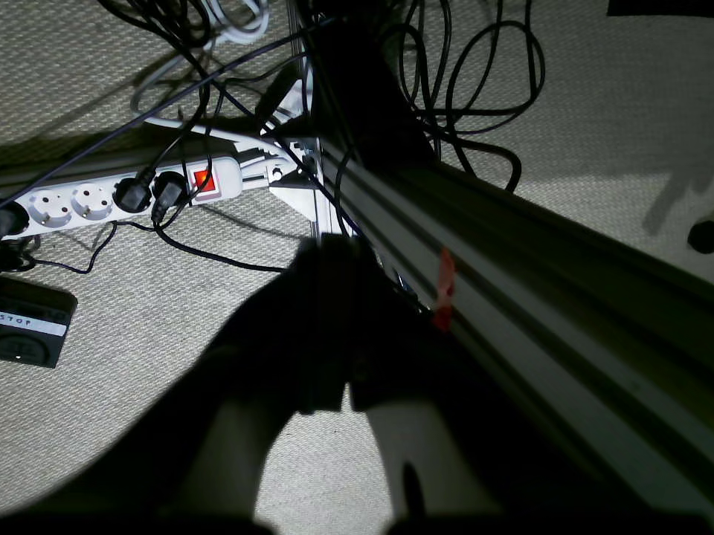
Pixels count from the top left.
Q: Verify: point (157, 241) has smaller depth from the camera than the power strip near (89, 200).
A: Nope
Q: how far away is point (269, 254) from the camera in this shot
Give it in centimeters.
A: 53.4 cm.
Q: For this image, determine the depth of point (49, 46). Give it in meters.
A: Depth: 0.379 m.
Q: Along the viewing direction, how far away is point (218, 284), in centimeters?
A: It's about 52.8 cm away.
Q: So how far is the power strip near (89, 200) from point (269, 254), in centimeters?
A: About 21.6 cm.
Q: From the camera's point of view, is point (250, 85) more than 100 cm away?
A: Nope
